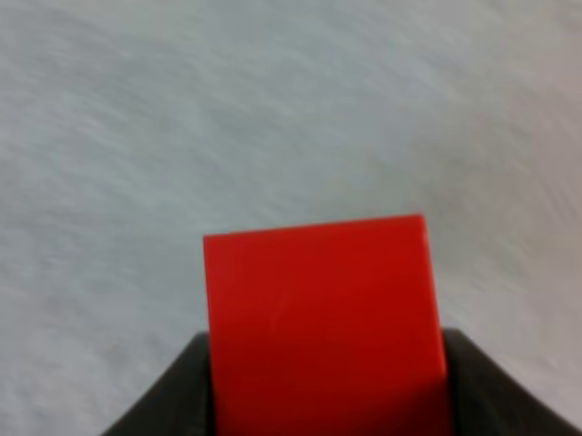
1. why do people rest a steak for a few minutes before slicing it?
resting helps the meat hold onto its juices so less runs out when you cut it.
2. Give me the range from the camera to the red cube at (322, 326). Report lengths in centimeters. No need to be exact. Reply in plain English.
It's about 11 centimetres away.
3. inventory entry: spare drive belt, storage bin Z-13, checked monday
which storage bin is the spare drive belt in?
the spare drive belt is in bin Z-13.
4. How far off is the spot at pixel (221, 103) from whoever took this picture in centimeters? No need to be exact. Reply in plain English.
Close to 35 centimetres.
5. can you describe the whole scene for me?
it's a close-up from a gripper camera, with a plain red block between two dark fingers at the bottom. behind it is a blurry, mottled grey surface that turns a bit pinkish toward the right. nothing else stands out.
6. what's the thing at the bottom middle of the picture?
a red block
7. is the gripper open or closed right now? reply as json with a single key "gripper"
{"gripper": "open"}
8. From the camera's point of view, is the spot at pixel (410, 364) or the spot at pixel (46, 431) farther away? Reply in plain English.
the spot at pixel (46, 431)
